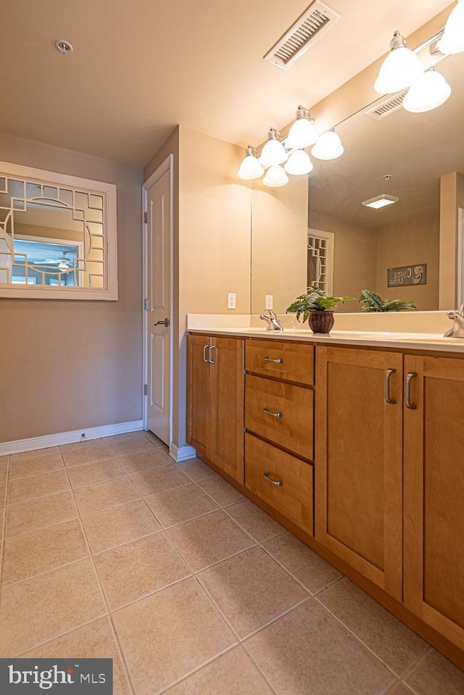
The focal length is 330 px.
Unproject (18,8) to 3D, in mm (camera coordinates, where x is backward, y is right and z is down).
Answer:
(-1355, -890, -1414)

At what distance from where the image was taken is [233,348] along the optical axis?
1728mm

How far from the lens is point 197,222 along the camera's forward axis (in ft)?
7.34

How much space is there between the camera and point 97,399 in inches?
107

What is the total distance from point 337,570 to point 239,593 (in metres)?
0.40

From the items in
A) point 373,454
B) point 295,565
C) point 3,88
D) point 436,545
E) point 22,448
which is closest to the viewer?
point 436,545

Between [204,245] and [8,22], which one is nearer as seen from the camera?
[8,22]

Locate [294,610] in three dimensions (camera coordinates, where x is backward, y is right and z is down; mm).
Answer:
(-1082, 209, 875)

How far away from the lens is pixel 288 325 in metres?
2.21

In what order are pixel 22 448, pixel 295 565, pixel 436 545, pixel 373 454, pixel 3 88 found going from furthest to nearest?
pixel 22 448 → pixel 3 88 → pixel 295 565 → pixel 373 454 → pixel 436 545

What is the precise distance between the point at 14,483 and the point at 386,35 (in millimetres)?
3033

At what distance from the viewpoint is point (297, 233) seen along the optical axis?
2.15 metres

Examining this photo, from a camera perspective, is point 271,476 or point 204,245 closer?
point 271,476

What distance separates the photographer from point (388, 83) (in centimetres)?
142

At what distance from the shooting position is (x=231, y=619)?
41.2 inches

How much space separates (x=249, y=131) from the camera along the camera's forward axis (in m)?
2.24

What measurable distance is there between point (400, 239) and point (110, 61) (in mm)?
1692

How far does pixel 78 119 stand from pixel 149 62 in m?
0.75

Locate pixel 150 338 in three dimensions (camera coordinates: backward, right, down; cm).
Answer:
(-276, -69, -8)

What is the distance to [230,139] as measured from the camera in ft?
7.69

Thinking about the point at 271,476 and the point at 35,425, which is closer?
the point at 271,476

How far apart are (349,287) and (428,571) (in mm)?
1289

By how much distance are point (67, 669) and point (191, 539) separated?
0.61m
